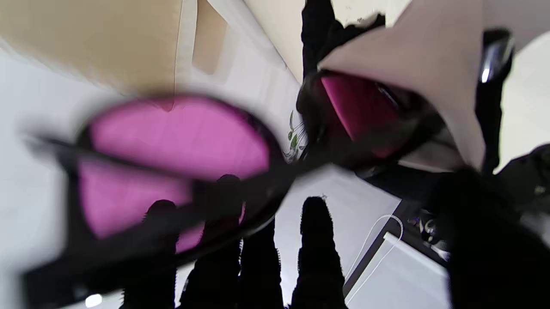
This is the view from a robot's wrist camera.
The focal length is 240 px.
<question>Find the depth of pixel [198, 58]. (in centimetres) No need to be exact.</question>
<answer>Approximately 44cm.</answer>
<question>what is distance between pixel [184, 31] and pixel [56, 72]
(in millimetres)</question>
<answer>Approximately 194mm.</answer>
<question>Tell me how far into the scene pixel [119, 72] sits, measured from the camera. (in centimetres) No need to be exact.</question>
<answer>Approximately 33cm.</answer>
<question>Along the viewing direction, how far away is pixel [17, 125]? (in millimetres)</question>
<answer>Approximately 263mm.</answer>
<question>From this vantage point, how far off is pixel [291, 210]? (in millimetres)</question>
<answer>Approximately 1221mm.</answer>
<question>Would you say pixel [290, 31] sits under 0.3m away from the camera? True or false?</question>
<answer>False.</answer>
